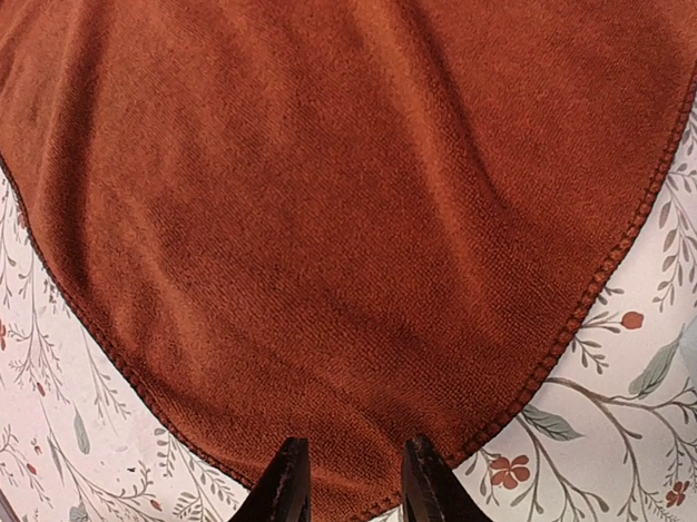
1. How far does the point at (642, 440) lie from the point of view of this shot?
roughly 0.103 metres
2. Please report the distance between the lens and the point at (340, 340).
roughly 0.118 metres
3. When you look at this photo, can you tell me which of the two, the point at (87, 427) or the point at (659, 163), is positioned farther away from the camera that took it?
the point at (87, 427)
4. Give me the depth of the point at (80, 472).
roughly 0.143 metres
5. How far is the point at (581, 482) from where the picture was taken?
roughly 0.108 metres
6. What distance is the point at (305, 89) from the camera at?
roughly 0.120 metres
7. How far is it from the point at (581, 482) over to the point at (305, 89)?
roughly 0.176 metres
